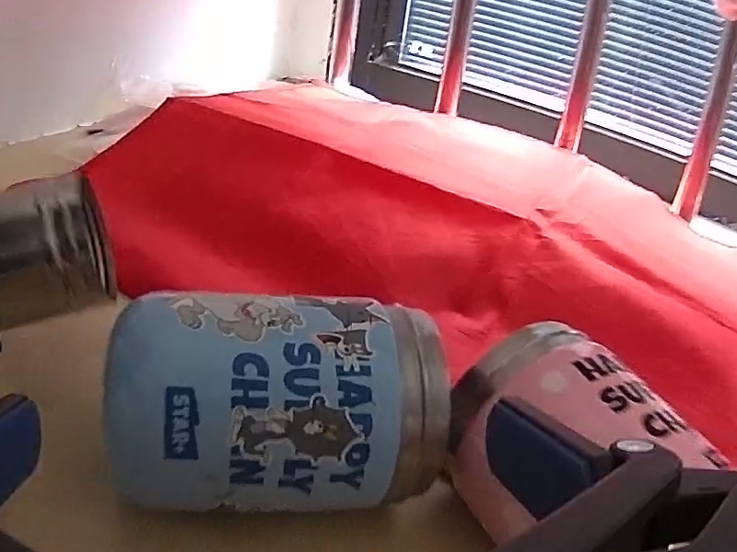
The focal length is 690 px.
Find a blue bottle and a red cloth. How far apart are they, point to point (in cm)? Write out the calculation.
Blue bottle: at (235, 400), depth ≈ 21.6 cm
Red cloth: at (281, 188), depth ≈ 47.1 cm
Offset across the image ≈ 8.9 cm
Depth offset = 47.1 - 21.6 = 25.5 cm
Straight-line distance = sqrt(offset across the image^2 + depth offset^2) = sqrt(8.9^2 + 25.5^2) = 27.0 cm
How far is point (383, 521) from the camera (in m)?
0.258
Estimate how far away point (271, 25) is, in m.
0.838
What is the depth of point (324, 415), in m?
0.219
